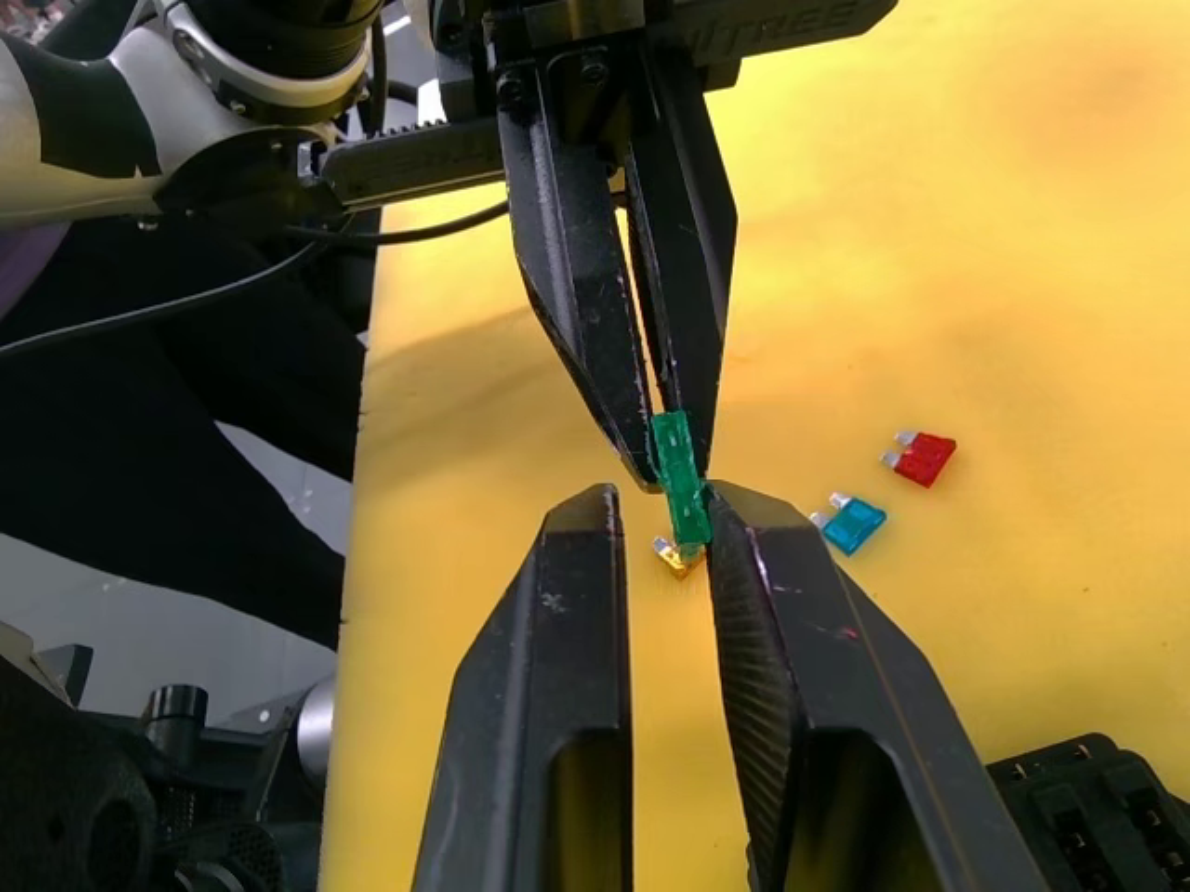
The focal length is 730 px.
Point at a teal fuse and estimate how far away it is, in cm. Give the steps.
Location: (858, 519)
Endpoints: (830, 499), (868, 537)
Apparent size = sqrt((868 - 830)**2 + (537 - 499)**2) = 54 px
Physical size ~ 1.8 cm
Depth = focal length * physical size / apparent size = 730 * 1.8 / 54 = 24.3 cm
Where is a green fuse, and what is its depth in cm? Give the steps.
Location: (672, 428)
Endpoints: (665, 413), (696, 546)
Apparent size = sqrt((696 - 665)**2 + (546 - 413)**2) = 137 px
Physical size ~ 1.8 cm
Depth = focal length * physical size / apparent size = 730 * 1.8 / 137 = 9.6 cm
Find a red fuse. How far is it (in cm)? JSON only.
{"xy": [926, 454], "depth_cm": 23.3}
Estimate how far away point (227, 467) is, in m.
0.745
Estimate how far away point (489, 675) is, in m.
0.064
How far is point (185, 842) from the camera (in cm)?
28.9
